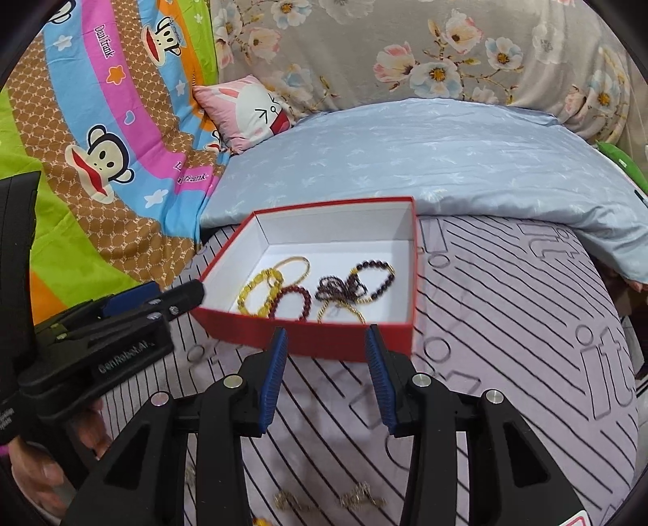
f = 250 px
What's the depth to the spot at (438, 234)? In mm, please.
Approximately 314 millimetres.
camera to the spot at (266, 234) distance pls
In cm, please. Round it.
Roughly 38 centimetres from the viewpoint.
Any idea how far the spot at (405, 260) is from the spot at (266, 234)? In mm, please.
Straight line: 212 millimetres.
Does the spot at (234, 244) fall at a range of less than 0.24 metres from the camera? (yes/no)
no
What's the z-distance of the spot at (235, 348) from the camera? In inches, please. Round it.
Around 10 inches.
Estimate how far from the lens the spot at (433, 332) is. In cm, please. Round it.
I'd estimate 22 centimetres.
